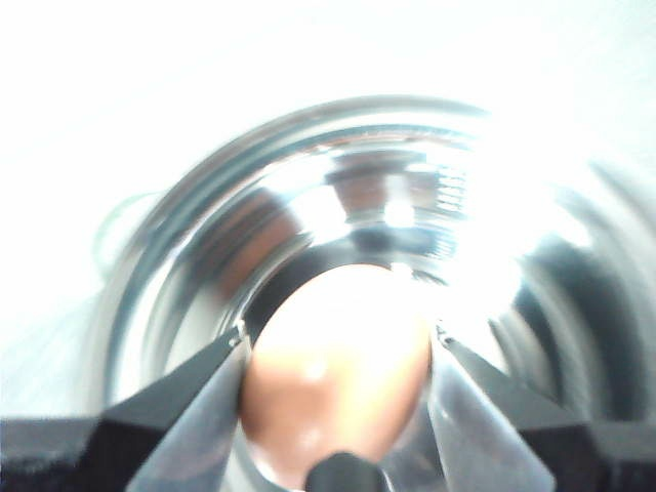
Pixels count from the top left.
Determine whether the egg is narrower than 1.8cm.
(A) No
(B) Yes
Answer: (A) No
Work out how long the egg is.
(A) 5.8cm
(B) 8.6cm
(C) 12.8cm
Answer: (A) 5.8cm
